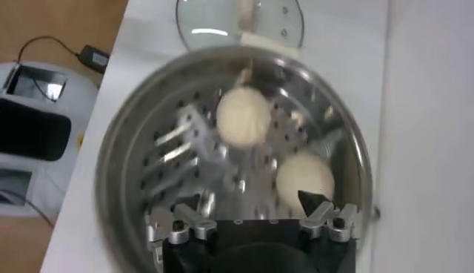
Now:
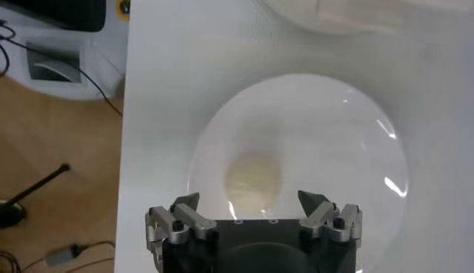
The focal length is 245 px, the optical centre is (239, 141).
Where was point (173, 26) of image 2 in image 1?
[88, 244]
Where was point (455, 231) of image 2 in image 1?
out of view
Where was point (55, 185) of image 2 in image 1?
out of view
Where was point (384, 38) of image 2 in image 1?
hidden
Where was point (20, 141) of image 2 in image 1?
out of view
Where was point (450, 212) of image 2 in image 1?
out of view
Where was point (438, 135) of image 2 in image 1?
out of view
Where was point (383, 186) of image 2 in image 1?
out of view
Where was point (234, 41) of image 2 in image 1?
hidden
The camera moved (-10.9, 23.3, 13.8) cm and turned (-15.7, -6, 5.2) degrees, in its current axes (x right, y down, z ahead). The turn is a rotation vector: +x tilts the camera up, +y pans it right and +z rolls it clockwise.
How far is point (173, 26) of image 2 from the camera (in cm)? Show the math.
In image 1: (88, 244)
Lens distortion: small
Corrected for the turn = (88, 244) rotated by (15.7, 6, -5.2) degrees = (137, 179)
Shift in y = 179 - 26 = 153 px
Pixels from centre = 179 - 141 = 38 px
Depth = (focal length * move down - pixels from centre * move ahead) / shift = (245 * 23.3 - 38 * 13.8) / 153 = (5708.5 - 524.4) / 153 = 5184.1 / 153 = 33.9 cm
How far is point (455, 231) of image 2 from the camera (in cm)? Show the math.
In image 1: out of view, so can't triangulate
Depth ~ 37.9 cm
